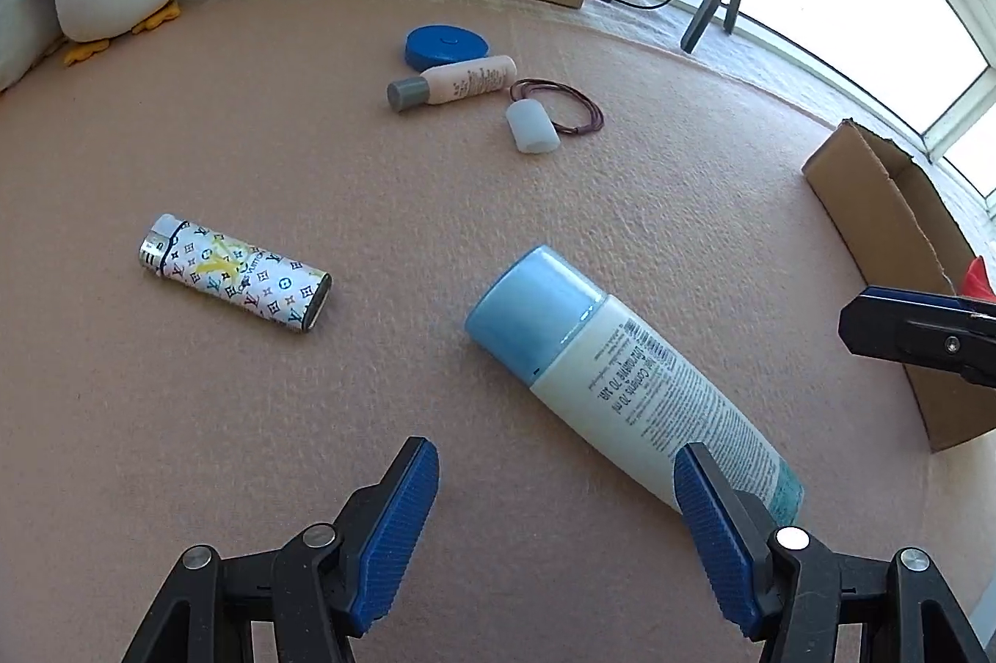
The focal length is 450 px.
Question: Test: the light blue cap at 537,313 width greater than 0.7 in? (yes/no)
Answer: yes

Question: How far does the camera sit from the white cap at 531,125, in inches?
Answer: 8.1 in

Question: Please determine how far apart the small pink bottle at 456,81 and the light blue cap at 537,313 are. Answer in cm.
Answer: 14.3 cm

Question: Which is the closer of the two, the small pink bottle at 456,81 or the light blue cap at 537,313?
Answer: the light blue cap

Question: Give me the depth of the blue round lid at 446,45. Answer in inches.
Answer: 8.6 in

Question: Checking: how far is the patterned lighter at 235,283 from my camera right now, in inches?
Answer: 4.8 in

